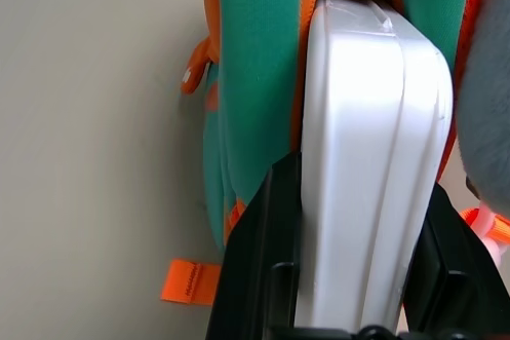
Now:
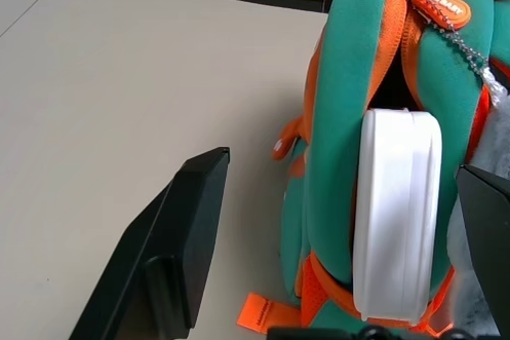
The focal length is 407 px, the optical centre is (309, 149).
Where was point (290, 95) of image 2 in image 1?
[199, 18]
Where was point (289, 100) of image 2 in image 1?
[199, 24]
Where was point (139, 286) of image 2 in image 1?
on the gripper
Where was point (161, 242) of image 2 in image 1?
on the gripper
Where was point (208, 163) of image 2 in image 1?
on the gripper
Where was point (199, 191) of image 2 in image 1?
on the gripper
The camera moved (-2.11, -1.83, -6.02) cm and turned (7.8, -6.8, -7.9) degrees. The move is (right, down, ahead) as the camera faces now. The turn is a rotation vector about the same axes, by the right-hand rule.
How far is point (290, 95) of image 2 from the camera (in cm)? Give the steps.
In image 1: (199, 18)
Lens distortion: small
Without the rotation = (199, 18) rotated by (-7.8, 6.8, 7.9) degrees = (266, 69)
Parallax in y = 69 − 95 = -26 px
Pixels from centre = 69 − 149 = -80 px
Depth = (focal length × move down − pixels from centre × move ahead) ÷ parallax = (407 × (-1.83) − (-80) × (-6.02)) ÷ (-26) = (-744.81 − 481.6) ÷ (-26) = -1226.41 ÷ (-26) = 47.2 cm
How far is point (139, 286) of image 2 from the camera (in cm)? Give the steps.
In image 1: it moves with the camera, so can't triangulate
Estimated depth ≈ 7.2 cm
